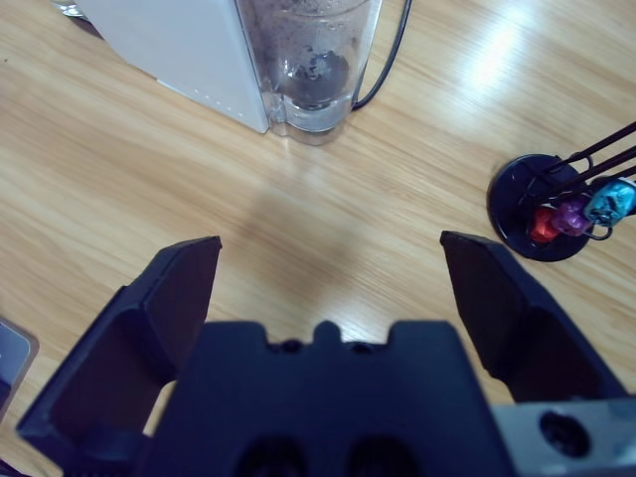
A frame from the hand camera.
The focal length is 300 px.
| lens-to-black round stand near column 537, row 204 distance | 11.0 inches |
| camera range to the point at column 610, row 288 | 11.5 inches |
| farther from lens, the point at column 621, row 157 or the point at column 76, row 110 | the point at column 76, row 110 |
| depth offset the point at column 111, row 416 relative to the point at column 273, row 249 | -8.5 inches |
